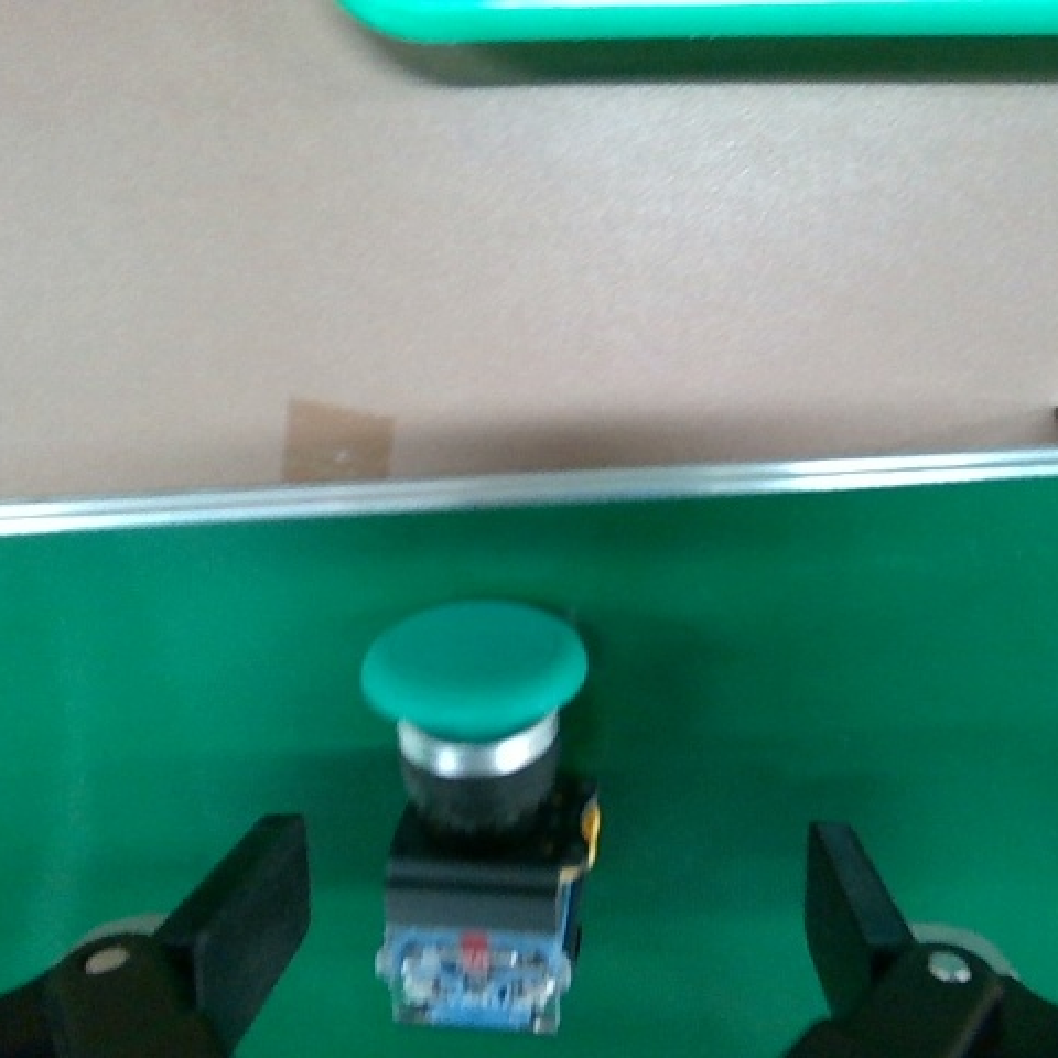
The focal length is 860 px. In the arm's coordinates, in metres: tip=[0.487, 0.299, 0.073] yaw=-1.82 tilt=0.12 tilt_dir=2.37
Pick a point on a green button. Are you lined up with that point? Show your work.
Green button: pixel (477, 818)
Going straight down, the gripper lands at: (564, 843)
Error right in the image: about -0.014 m
Error up in the image: about 0.012 m
Image right, in the arm's axes = (cos(yaw), sin(yaw)) = (cos(-1.82), sin(-1.82)) = (-0.247, -0.969)
Image up, in the arm's axes = (-sin(yaw), cos(yaw)) = (0.969, -0.247)
Move = error right * image right + error up * image up = -0.014 * (-0.247, -0.969) + 0.012 * (0.969, -0.247) = (0.015, 0.011) m
New position = tip + move = (0.487, 0.299) + (0.015, 0.011) = (0.502, 0.310) m
Distance to move = sqrt(0.015^2 + 0.011^2) = 0.019 m
Lined up (within 0.02 m)? 0.019 < 0.02, so yes
